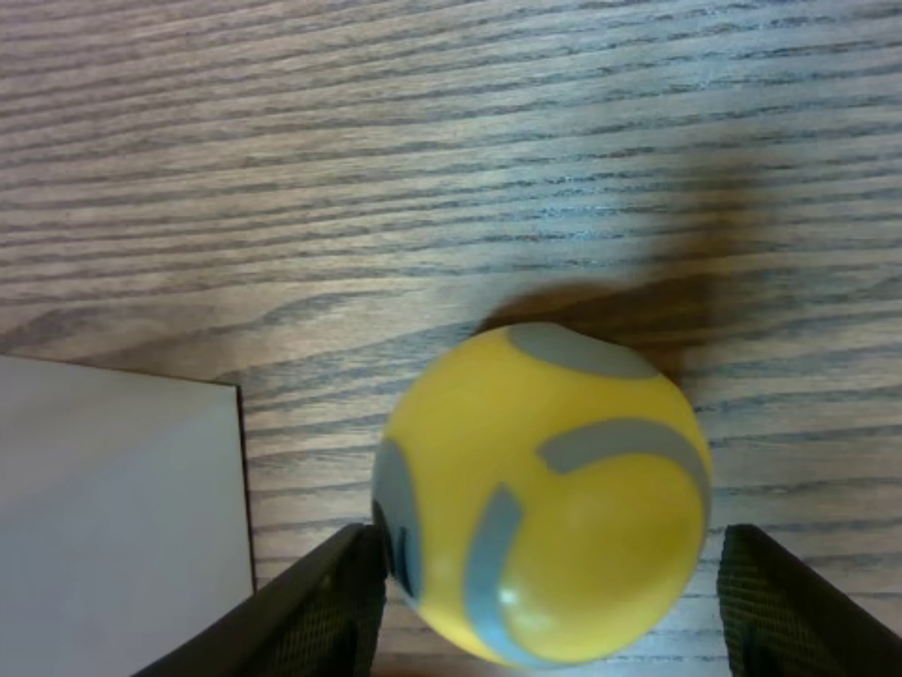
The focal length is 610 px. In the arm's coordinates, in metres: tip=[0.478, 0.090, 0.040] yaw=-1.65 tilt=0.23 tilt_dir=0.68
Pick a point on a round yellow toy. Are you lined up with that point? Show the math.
Round yellow toy: pixel (540, 478)
Going straight down, the gripper lands at: (539, 559)
Error right in the picture ≈ 0.001 m
Error up in the picture ≈ 0.015 m
Picture right, in the arm's axes = (cos(yaw), sin(yaw)) = (cos(-1.65), sin(-1.65)) = (-0.079, -0.997)
Picture up, in the arm's axes = (-sin(yaw), cos(yaw)) = (0.997, -0.079)
Move = error right × picture right + error up × picture up = 0.001 × (-0.079, -0.997) + 0.015 × (0.997, -0.079) = (0.015, -0.002) m
New position = tip + move = (0.478, 0.090) + (0.015, -0.002) = (0.493, 0.088) m
Distance to move = √(0.015² + (-0.002)²) = 0.015 m
Lined up (within 0.02 m)? 0.015 < 0.02, so yes
